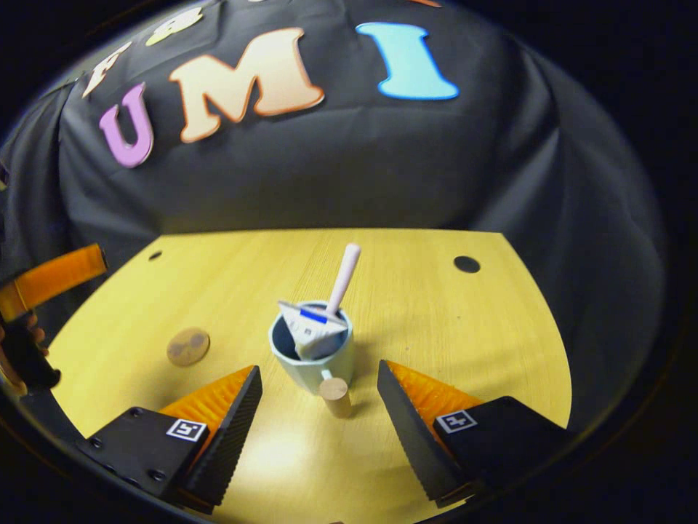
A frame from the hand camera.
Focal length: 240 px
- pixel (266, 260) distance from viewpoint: 46.6 cm.
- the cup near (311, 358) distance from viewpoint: 17.5 cm.
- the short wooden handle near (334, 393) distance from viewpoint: 13.8 cm.
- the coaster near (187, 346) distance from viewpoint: 27.2 cm.
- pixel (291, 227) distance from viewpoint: 56.4 cm.
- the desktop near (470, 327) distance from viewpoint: 27.5 cm.
